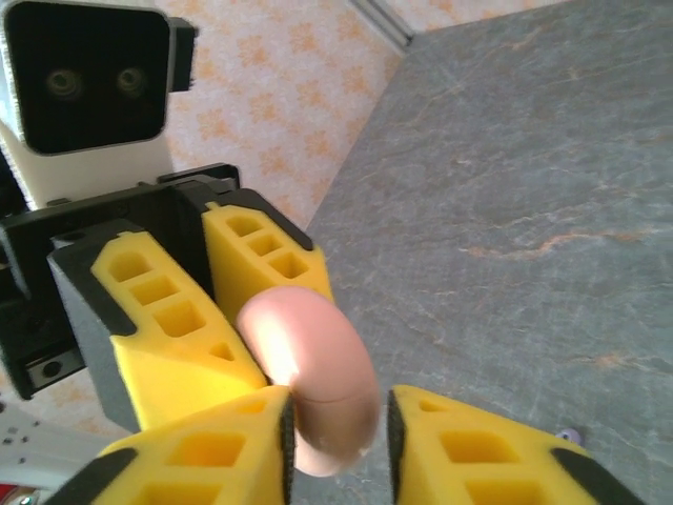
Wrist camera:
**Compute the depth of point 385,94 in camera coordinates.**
Depth: 73.3 cm.

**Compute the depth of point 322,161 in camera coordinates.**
Depth: 81.9 cm.

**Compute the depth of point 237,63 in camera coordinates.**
Depth: 69.7 cm.

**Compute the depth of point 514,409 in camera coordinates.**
Depth: 33.7 cm.

